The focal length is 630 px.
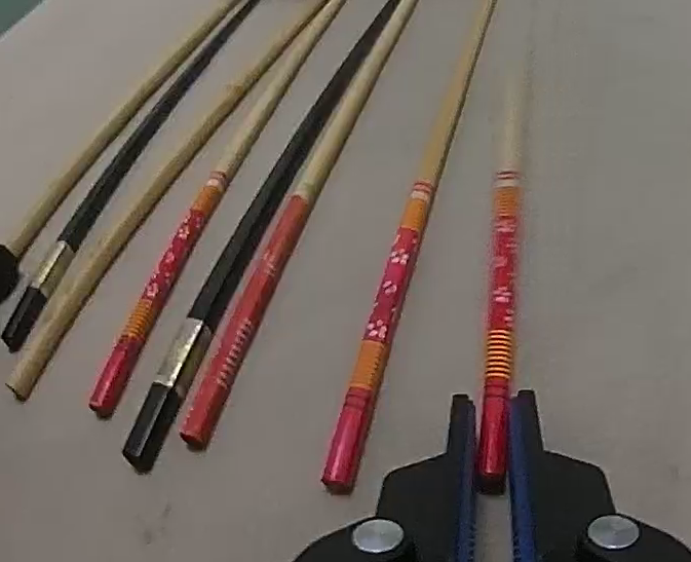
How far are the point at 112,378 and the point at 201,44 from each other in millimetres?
196

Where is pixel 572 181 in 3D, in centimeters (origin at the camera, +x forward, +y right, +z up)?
(16.7, 6.3, 2.8)

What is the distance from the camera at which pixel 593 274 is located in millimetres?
144

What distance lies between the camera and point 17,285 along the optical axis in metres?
0.202

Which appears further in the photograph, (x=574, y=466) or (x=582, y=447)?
(x=582, y=447)

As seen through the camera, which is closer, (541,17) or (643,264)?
(643,264)

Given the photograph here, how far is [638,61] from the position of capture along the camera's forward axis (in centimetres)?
19.9

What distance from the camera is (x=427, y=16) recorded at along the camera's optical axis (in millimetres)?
254

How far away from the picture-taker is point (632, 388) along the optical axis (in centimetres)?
12.2

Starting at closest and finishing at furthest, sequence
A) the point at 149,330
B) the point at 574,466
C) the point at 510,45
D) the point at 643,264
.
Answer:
the point at 574,466 → the point at 643,264 → the point at 149,330 → the point at 510,45

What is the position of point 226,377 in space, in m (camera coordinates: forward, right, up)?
(0.150, -0.029, -0.023)

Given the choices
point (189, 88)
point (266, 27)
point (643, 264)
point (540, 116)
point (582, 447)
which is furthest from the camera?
point (266, 27)

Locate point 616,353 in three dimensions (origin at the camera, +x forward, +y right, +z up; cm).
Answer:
(12.8, 5.9, -1.7)

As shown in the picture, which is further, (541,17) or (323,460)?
(541,17)

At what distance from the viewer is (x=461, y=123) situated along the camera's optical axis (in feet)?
0.645

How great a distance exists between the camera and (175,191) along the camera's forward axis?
0.211m

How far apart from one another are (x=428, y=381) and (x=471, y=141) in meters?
0.086

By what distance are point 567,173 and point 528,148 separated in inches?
0.65

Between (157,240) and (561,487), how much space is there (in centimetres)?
14.7

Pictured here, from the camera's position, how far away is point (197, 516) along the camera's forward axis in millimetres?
130

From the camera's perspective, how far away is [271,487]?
0.427ft

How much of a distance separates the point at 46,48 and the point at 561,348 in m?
0.379

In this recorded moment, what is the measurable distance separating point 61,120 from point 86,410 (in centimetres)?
17.8
